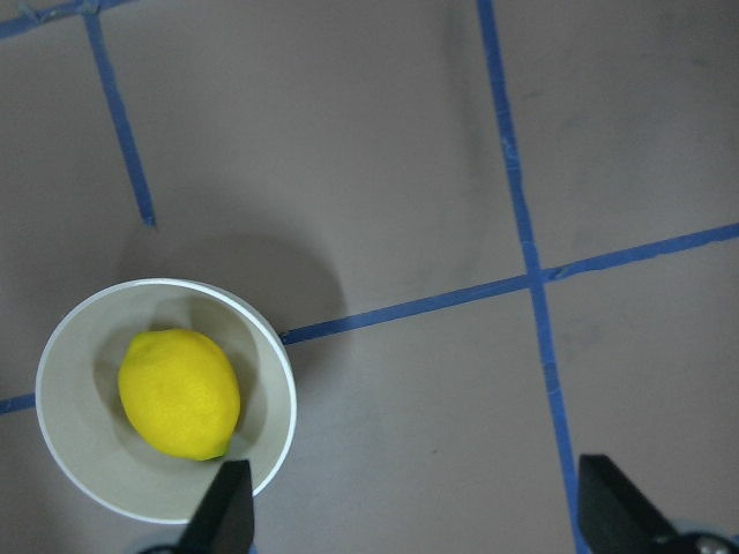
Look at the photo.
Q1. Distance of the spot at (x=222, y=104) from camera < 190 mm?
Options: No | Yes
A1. No

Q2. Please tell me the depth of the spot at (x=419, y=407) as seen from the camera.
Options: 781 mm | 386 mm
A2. 386 mm

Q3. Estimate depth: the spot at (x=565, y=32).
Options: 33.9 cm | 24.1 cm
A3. 33.9 cm

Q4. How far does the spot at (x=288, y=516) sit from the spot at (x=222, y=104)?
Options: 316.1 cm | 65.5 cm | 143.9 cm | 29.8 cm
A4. 29.8 cm

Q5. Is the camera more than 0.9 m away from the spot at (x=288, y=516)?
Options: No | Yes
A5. No

